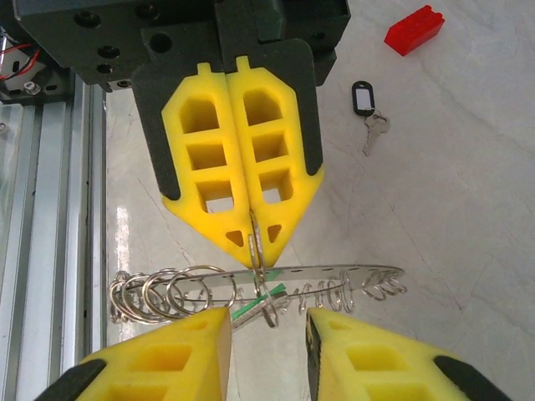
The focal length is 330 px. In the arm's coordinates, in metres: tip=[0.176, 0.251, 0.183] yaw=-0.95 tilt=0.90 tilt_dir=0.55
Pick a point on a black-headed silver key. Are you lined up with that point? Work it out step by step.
Black-headed silver key: at (378, 123)
Going straight down, the gripper lands at: (250, 344)
Gap right in the image ≈ 0.130 m
Gap up in the image ≈ 0.208 m
Image right, in the arm's axes = (cos(yaw), sin(yaw)) = (cos(-0.95), sin(-0.95)) = (0.582, -0.813)
Image up, in the arm's axes = (-sin(yaw), cos(yaw)) = (0.813, 0.582)
Move = gap right × image right + gap up × image up = 0.130 × (0.582, -0.813) + 0.208 × (0.813, 0.582) = (0.245, 0.015) m
Target = tip + move = (0.176, 0.251) + (0.245, 0.015) = (0.421, 0.266) m
Length of the move = √(0.245² + 0.015²) = 0.245 m
Lined up (within 0.02 m)? 0.245 ≥ 0.02, so no
